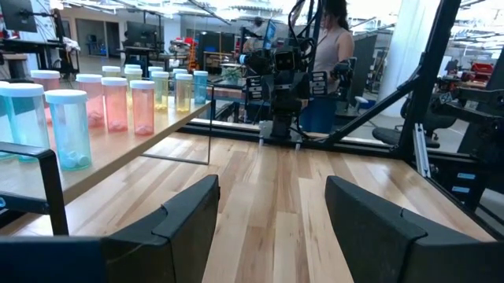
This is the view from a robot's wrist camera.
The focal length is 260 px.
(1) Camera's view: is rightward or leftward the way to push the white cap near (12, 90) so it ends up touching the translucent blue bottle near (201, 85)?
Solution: rightward
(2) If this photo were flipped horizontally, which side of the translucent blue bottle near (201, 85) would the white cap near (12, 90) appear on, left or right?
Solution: right
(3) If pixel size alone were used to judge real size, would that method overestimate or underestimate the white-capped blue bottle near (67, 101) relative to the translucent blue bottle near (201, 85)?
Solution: overestimate
